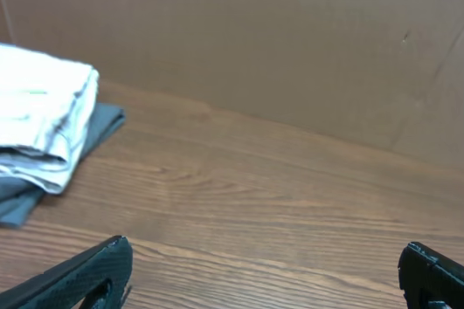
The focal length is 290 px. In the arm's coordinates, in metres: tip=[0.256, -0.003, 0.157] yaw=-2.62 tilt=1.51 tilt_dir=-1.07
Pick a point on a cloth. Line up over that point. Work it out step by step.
Cloth: at (43, 86)
Going straight down, the gripper lands: below the picture
Gap right in the picture ≈ -0.251 m
Gap up in the picture ≈ 0.263 m
Picture right, in the arm's axes = (cos(yaw), sin(yaw)) = (cos(-2.62), sin(-2.62)) = (-0.867, -0.498)
Picture up, in the arm's axes = (-sin(yaw), cos(yaw)) = (0.498, -0.867)
Move = gap right × picture right + gap up × picture up = -0.251 × (-0.867, -0.498) + 0.263 × (0.498, -0.867) = (0.349, -0.103) m
Goal = tip + move = (0.256, -0.003) + (0.349, -0.103) = (0.605, -0.106) m
Distance to move = √(0.349² + (-0.103)²) = 0.364 m
Already lined up (within 0.02 m)? 0.364 ≥ 0.02, so no
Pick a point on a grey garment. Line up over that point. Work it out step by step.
Grey garment: at (16, 195)
Going straight down, the gripper lands: below the picture
Gap right in the picture ≈ -0.198 m
Gap up in the picture ≈ 0.139 m
Picture right, in the arm's axes = (cos(yaw), sin(yaw)) = (cos(-2.62), sin(-2.62)) = (-0.867, -0.498)
Picture up, in the arm's axes = (-sin(yaw), cos(yaw)) = (0.498, -0.867)
Move = gap right × picture right + gap up × picture up = -0.198 × (-0.867, -0.498) + 0.139 × (0.498, -0.867) = (0.241, -0.022) m
Goal = tip + move = (0.256, -0.003) + (0.241, -0.022) = (0.497, -0.025) m
Distance to move = √(0.241² + (-0.022)²) = 0.242 m
Already lined up (within 0.02 m)? 0.242 ≥ 0.02, so no
